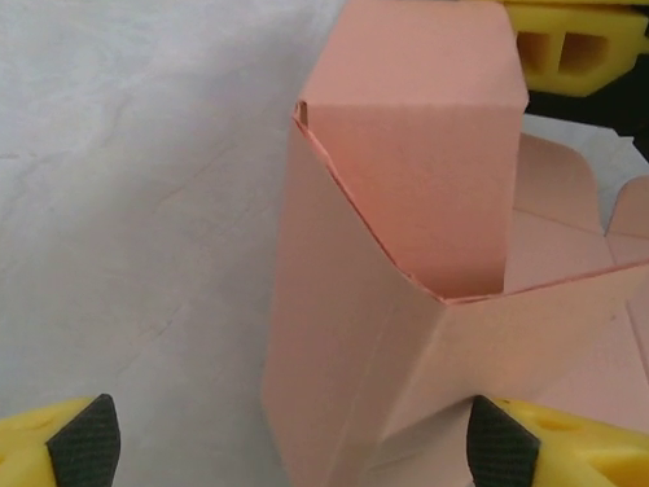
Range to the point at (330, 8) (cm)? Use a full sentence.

The point at (330, 8) lies at roughly 35.8 cm from the camera.

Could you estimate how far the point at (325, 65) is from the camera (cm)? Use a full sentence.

The distance from the camera to the point at (325, 65) comes out to 10.1 cm.

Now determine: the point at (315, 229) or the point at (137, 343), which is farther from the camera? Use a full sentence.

Looking at the point at (315, 229) and the point at (137, 343), the one further back is the point at (137, 343).

